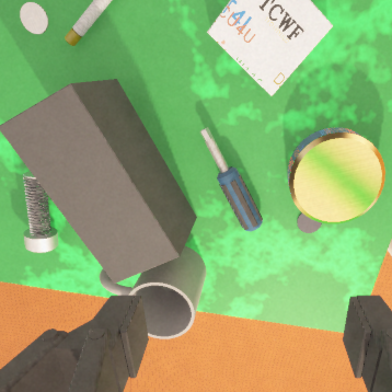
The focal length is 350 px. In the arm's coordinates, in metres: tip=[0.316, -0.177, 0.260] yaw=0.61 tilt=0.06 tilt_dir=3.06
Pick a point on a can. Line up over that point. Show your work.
Can: pixel (335, 175)
Spot straight below the gripper: (256, 168)
Error right in the picture ≈ 0.070 m
Error up in the picture ≈ 0.004 m
Picture right, in the arm's axes = (cos(yaw), sin(yaw)) = (cos(0.61), sin(0.61)) = (0.820, 0.573)
Picture up, in the arm's axes = (-sin(yaw), cos(yaw)) = (-0.573, 0.820)
Move = error right × picture right + error up × picture up = 0.070 × (0.820, 0.573) + 0.004 × (-0.573, 0.820) = (0.055, 0.043) m
New position = tip + move = (0.316, -0.177) + (0.055, 0.043) = (0.371, -0.134) m
Length of the move = √(0.055² + 0.043²) = 0.070 m
Lined up before moving (within 0.02 m)? 0.070 ≥ 0.02, so no
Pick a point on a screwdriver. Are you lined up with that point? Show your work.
Screwdriver: pixel (233, 187)
Spot straight below the gripper: (256, 168)
Error right in the picture ≈ -0.021 m
Error up in the picture ≈ -0.013 m
Picture right, in the arm's axes = (cos(yaw), sin(yaw)) = (cos(0.61), sin(0.61)) = (0.820, 0.573)
Picture up, in the arm's axes = (-sin(yaw), cos(yaw)) = (-0.573, 0.820)
Move = error right × picture right + error up × picture up = -0.021 × (0.820, 0.573) + (-0.013) × (-0.573, 0.820) = (-0.010, -0.023) m
New position = tip + move = (0.316, -0.177) + (-0.010, -0.023) = (0.306, -0.200) m
Length of the move = √((-0.010)² + (-0.023)²) = 0.025 m
Lined up (within 0.02 m)? 0.025 ≥ 0.02, so no
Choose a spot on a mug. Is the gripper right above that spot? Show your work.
Mug: pixel (164, 301)
Spot straight below the gripper: (256, 168)
Error right in the picture ≈ -0.100 m
Error up in the picture ≈ -0.148 m
Picture right, in the arm's axes = (cos(yaw), sin(yaw)) = (cos(0.61), sin(0.61)) = (0.820, 0.573)
Picture up, in the arm's axes = (-sin(yaw), cos(yaw)) = (-0.573, 0.820)
Move = error right × picture right + error up × picture up = -0.100 × (0.820, 0.573) + (-0.148) × (-0.573, 0.820) = (0.003, -0.179) m
New position = tip + move = (0.316, -0.177) + (0.003, -0.179) = (0.319, -0.356) m
Length of the move = √(0.003² + (-0.179)²) = 0.179 m
Lined up (within 0.02 m)? 0.179 ≥ 0.02, so no
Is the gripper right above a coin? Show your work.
Coin: pixel (308, 223)
Spot straight below the gripper: (256, 168)
Error right in the picture ≈ 0.054 m
Error up in the picture ≈ -0.059 m
Picture right, in the arm's axes = (cos(yaw), sin(yaw)) = (cos(0.61), sin(0.61)) = (0.820, 0.573)
Picture up, in the arm's axes = (-sin(yaw), cos(yaw)) = (-0.573, 0.820)
Move = error right × picture right + error up × picture up = 0.054 × (0.820, 0.573) + (-0.059) × (-0.573, 0.820) = (0.078, -0.017) m
New position = tip + move = (0.316, -0.177) + (0.078, -0.017) = (0.394, -0.194) m
Length of the move = √(0.078² + (-0.017)²) = 0.080 m
Lined up (within 0.02 m)? 0.080 ≥ 0.02, so no
